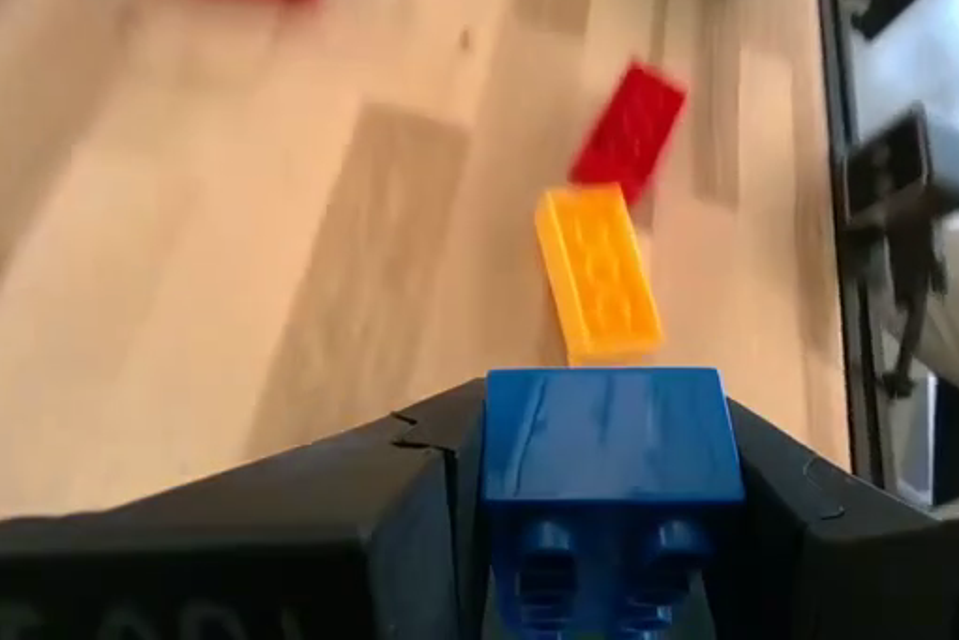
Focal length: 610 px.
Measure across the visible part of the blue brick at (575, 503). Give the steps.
Actual span ≈ 2.7 cm
Endpoints: (483, 503), (742, 503)
Span in pixels = 742 - 483 = 259 px
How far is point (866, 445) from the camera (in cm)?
26.6
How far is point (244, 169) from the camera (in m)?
0.233
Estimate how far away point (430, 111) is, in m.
0.267
